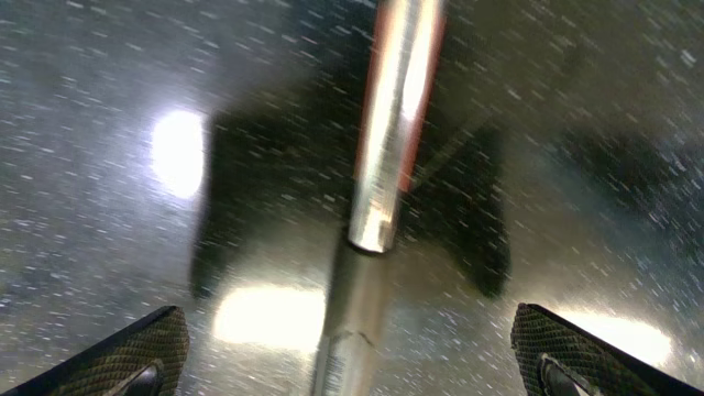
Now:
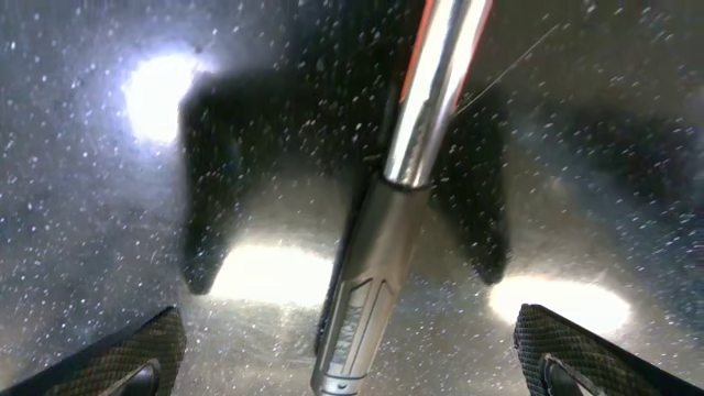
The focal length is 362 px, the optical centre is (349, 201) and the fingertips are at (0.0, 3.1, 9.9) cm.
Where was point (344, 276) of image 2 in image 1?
[328, 330]
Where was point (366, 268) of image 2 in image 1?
[345, 322]
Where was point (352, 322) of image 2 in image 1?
[338, 373]
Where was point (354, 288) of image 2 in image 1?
[336, 342]
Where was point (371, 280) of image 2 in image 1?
[350, 334]
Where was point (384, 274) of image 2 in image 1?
[361, 327]
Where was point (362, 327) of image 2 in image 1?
[348, 377]
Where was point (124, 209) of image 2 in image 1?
[133, 275]
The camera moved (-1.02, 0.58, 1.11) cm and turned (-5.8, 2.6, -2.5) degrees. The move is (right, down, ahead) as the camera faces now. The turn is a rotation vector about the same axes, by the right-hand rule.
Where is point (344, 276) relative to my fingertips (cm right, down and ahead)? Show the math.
Same point in image 1: (328, 330)
Lens distortion: small
Without the rotation = (328, 330) rotated by (5.8, -2.6, 2.5) degrees = (308, 289)
Shift in x = 308 - 344 = -36 px
Pixels from centre = 308 - 349 = -41 px
Depth = (focal length * move right - pixels from centre * move ahead) / shift = (362 * (-1.02) - (-41) * 1.11) / (-36) = (-369.24 - (-45.51)) / (-36) = -323.73 / (-36) = 9.0 cm
Right of the camera = (x - centre x) * depth / focal length = (344 - 349) * 9.0 / 362 = -0.1 cm
Down from the camera = (y - centre y) * depth / focal length = (276 - 201) * 9.0 / 362 = 1.9 cm
Offset = (right, down, depth) - fingertips = (-0.1, 1.9, 9.0) - (0.0, 3.1, 9.9) = (-0.1, -1.2, -0.9) cm
Is that point where the fingertips would close? maybe
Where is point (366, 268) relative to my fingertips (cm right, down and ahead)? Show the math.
Same point in image 1: (345, 322)
Lens distortion: small
Without the rotation = (345, 322) rotated by (5.8, -2.6, 2.5) degrees = (325, 282)
Shift in x = 325 - 366 = -41 px
Pixels from centre = 325 - 349 = -24 px
Depth = (focal length * move right - pixels from centre * move ahead) / shift = (362 * (-1.02) - (-24) * 1.11) / (-41) = (-369.24 - (-26.64)) / (-41) = -342.6 / (-41) = 8.4 cm
Right of the camera = (x - centre x) * depth / focal length = (366 - 349) * 8.4 / 362 = 0.4 cm
Down from the camera = (y - centre y) * depth / focal length = (268 - 201) * 8.4 / 362 = 1.6 cm
Offset = (right, down, depth) - fingertips = (0.4, 1.6, 8.4) - (0.0, 3.1, 9.9) = (0.4, -1.5, -1.5) cm
Is that point where the fingertips would close? no
